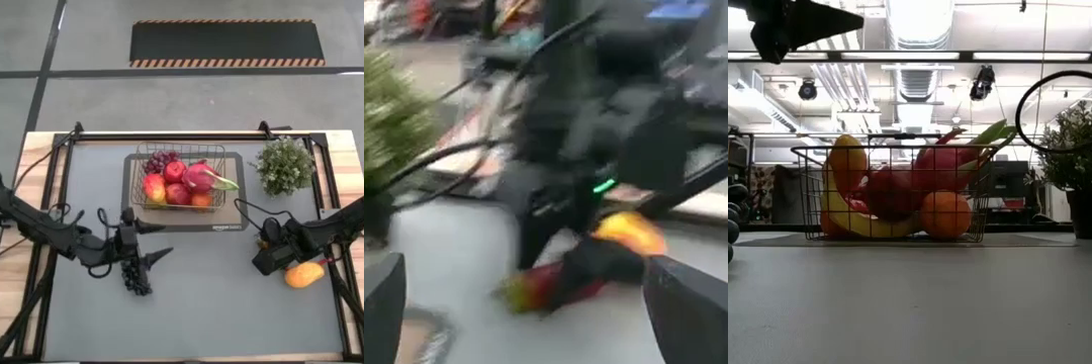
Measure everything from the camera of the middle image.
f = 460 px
Query: How much distance lies between the spot at x=484, y=87 and the red pepper @ x=545, y=286, point to point? Answer in centimeters. Just the number.
Result: 82.4
Query: How much distance lies between the spot at x=368, y=240 and the spot at x=563, y=90, point to point? Answer in centimeters. Just the number.
Result: 27.1
Query: How much distance lies between the spot at x=480, y=204 and the spot at x=394, y=19, point to point? Answer in centimeters. Just the number.
Result: 489.7
Query: How much distance lies between the spot at x=685, y=11 and the spot at x=565, y=194, point to point? Answer in centimeters. Just the number.
Result: 98.3
